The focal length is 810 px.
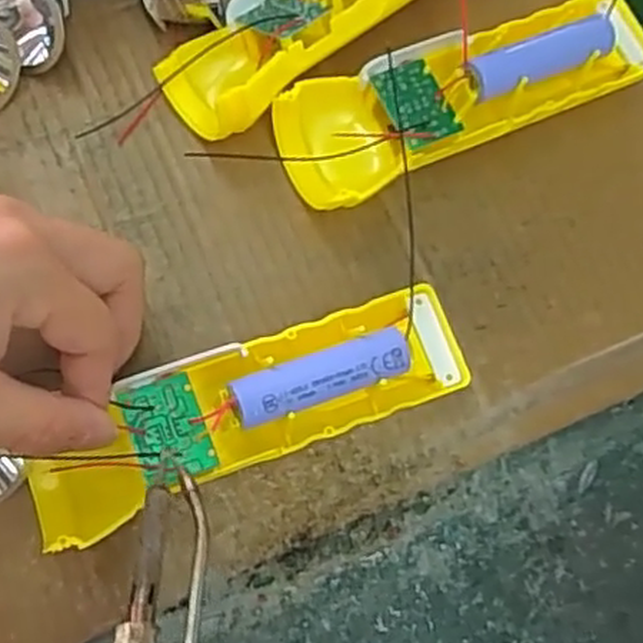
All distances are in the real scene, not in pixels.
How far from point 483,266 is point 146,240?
133 mm

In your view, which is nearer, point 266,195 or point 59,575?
point 59,575

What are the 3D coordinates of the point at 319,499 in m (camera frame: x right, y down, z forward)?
(-0.001, 0.066, 0.298)

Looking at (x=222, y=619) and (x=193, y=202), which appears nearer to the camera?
(x=222, y=619)

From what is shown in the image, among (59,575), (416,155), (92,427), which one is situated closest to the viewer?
(92,427)

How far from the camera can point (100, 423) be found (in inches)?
10.07

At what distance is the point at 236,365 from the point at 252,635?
0.321ft

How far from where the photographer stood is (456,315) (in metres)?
0.321

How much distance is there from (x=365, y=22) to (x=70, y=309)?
16.4 cm

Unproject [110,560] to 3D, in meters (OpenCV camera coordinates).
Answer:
(-0.075, 0.085, 0.283)

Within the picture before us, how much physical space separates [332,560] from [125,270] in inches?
5.14

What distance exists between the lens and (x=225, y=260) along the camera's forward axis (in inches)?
12.49

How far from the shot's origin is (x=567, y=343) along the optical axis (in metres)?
0.321

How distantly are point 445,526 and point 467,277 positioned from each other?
9.7 cm

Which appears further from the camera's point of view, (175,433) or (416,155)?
(416,155)

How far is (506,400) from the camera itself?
12.36 inches

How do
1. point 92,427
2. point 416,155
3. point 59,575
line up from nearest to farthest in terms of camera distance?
point 92,427
point 59,575
point 416,155

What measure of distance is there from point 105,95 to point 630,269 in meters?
0.223

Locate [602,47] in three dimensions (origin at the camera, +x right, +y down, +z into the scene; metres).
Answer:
(0.108, -0.106, 0.323)

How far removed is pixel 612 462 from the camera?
1.045ft

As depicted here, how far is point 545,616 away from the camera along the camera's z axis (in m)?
0.301

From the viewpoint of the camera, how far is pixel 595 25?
0.324 meters

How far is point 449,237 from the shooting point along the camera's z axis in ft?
1.078
